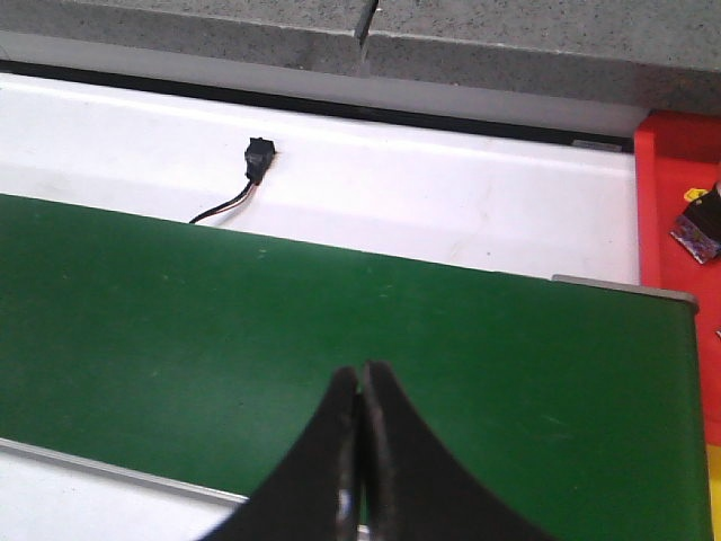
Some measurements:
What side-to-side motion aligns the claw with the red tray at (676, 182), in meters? right 0.241 meters
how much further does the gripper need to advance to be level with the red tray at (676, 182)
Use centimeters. 32.8 centimeters
